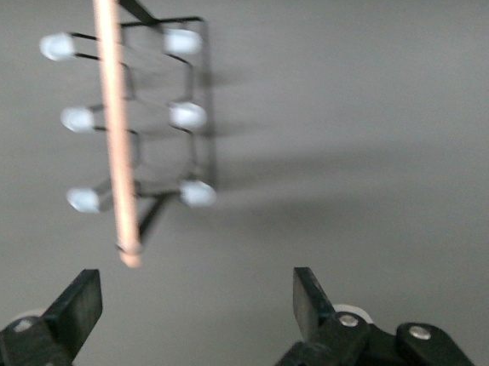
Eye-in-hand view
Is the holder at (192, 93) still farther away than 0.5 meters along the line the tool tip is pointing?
nope

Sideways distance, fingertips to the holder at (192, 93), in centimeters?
left by 2.5 centimeters

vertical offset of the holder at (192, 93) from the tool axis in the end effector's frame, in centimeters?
up by 13.2 centimeters

